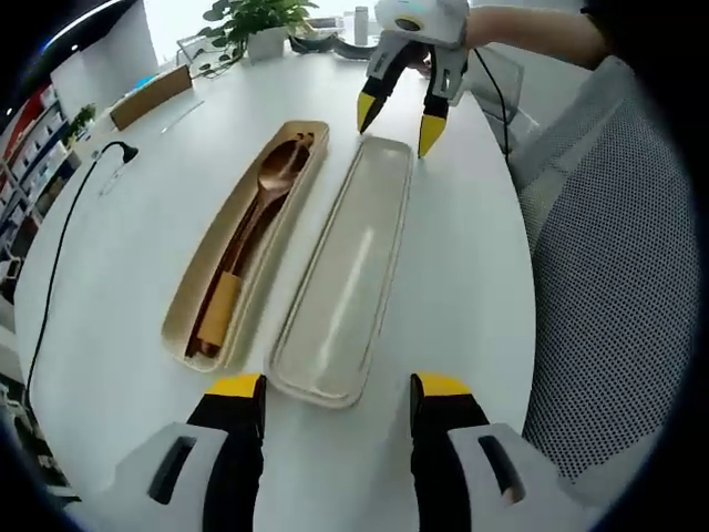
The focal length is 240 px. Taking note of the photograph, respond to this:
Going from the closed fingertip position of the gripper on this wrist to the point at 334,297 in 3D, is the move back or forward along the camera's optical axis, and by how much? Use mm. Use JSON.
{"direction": "forward", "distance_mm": 20}

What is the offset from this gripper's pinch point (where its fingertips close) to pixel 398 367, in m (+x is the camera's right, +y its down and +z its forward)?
(0.033, 0.007, 0.001)

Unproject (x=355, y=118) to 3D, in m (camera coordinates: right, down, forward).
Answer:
(0.013, -0.193, 0.259)

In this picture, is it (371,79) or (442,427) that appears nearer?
(442,427)

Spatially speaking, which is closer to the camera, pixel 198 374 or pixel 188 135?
pixel 198 374

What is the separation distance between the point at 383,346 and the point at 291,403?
0.06 metres

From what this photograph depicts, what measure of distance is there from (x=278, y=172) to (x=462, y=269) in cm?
15.8

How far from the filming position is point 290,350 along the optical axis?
0.422ft

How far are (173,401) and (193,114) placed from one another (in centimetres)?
48.0

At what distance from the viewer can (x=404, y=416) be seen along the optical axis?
0.11 metres

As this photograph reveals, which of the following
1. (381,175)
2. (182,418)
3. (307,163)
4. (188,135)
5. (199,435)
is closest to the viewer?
(199,435)

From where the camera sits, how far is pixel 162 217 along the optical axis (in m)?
0.18

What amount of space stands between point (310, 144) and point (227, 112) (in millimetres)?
226

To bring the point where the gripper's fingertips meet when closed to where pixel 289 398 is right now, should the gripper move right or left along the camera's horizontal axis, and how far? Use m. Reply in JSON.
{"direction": "left", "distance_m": 0.029}

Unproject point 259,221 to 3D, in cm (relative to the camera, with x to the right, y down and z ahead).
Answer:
(-6.2, -3.4, 16.0)

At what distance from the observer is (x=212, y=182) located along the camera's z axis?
0.20 meters

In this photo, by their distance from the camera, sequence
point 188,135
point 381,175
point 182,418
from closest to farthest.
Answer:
point 182,418
point 381,175
point 188,135

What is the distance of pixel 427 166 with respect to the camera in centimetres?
21.0

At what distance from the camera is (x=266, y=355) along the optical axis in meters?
0.13

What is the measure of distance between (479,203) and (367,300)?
0.15m

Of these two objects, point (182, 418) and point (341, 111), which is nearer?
point (182, 418)

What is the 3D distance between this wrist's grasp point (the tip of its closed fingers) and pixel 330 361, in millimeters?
7

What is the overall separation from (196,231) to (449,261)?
0.675 feet

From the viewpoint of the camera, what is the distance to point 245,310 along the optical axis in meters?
0.12

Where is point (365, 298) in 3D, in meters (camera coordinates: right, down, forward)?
(0.012, 0.019, 0.145)

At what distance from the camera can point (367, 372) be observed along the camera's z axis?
0.12m

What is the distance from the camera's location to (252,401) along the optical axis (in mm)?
77
